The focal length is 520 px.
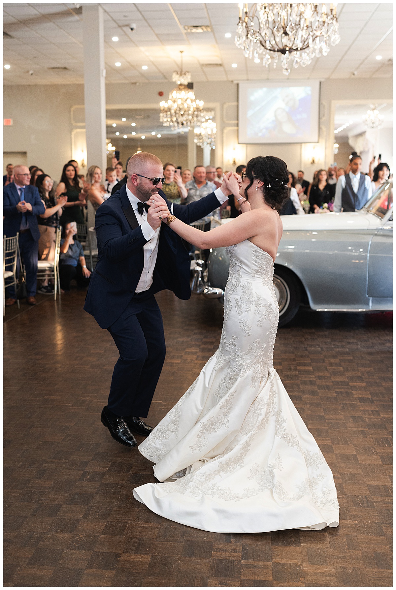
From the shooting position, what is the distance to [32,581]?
2098mm

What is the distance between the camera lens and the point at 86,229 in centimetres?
943

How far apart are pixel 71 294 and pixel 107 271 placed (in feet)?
16.9

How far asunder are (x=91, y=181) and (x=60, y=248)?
128 centimetres

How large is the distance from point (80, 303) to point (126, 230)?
4.40 meters

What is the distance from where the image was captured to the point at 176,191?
8891 mm

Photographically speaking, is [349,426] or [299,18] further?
[299,18]

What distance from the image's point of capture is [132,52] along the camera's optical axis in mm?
12570

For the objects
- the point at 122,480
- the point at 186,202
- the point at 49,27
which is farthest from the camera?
the point at 49,27

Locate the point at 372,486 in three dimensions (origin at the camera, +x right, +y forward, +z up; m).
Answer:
(0.93, 2.80, -1.02)

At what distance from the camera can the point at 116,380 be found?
322 centimetres

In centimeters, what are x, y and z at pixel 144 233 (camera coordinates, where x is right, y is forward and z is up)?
(-29, 279, 33)

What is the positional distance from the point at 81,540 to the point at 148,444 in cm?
73

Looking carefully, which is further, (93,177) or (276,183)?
(93,177)

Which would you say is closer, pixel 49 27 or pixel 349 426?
pixel 349 426

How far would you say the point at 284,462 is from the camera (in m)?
2.63

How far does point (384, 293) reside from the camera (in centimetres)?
561

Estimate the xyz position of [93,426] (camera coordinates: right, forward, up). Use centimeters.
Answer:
(-71, 353, -89)

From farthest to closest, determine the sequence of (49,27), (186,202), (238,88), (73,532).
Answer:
1. (238,88)
2. (49,27)
3. (186,202)
4. (73,532)

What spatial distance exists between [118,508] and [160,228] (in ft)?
5.19

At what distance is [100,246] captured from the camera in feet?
10.1

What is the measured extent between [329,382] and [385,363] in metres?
0.83

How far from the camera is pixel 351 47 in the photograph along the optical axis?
40.0ft
